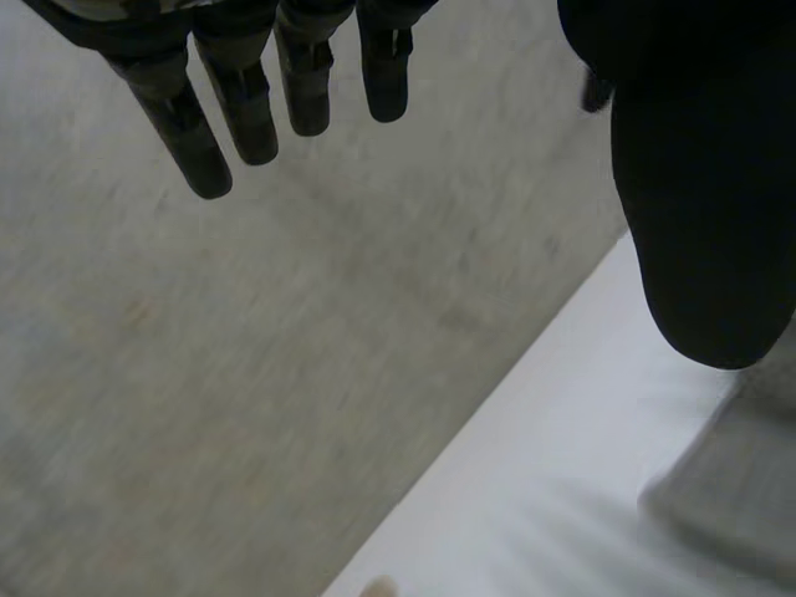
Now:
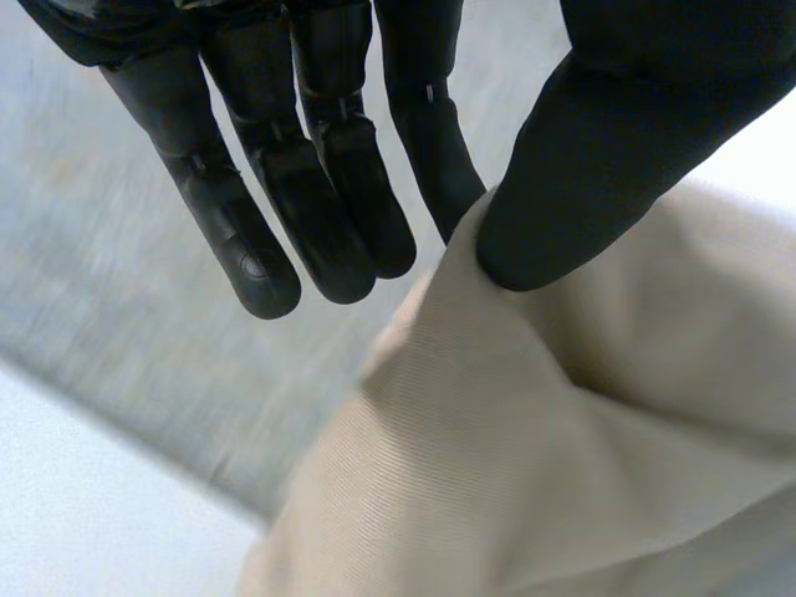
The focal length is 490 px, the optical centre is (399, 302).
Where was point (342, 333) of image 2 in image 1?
[242, 546]
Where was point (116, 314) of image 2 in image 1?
[59, 517]
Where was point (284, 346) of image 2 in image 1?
[192, 553]
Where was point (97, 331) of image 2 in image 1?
[41, 531]
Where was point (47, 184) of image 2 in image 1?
[28, 411]
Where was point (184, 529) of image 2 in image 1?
out of view
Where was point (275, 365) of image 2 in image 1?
[182, 569]
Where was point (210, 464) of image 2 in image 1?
out of view
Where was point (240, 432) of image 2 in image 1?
out of view
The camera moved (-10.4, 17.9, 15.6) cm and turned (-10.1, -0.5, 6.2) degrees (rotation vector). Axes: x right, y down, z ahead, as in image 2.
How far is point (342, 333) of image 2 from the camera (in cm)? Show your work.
In image 1: (242, 546)
Lens distortion: small
With the camera's turn undone = (242, 546) rotated by (10.1, 0.5, -6.2) degrees = (278, 459)
Parallax in y = 459 - 333 = 126 px
Pixels from centre = 459 - 302 = 157 px
Depth = (focal length * move down - pixels from centre * move ahead) / parallax = (490 * 17.9 - 157 * 15.6) / 126 = (8771 - 2449.2) / 126 = 6321.8 / 126 = 50.2 cm
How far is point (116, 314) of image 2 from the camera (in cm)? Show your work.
In image 1: (59, 517)
Lens distortion: small
With the camera's turn undone = (59, 517) rotated by (10.1, 0.5, -6.2) degrees = (105, 452)
Parallax in y = 452 - 314 = 138 px
Pixels from centre = 452 - 302 = 150 px
Depth = (focal length * move down - pixels from centre * move ahead) / parallax = (490 * 17.9 - 150 * 15.6) / 138 = (8771 - 2340) / 138 = 6431 / 138 = 46.6 cm
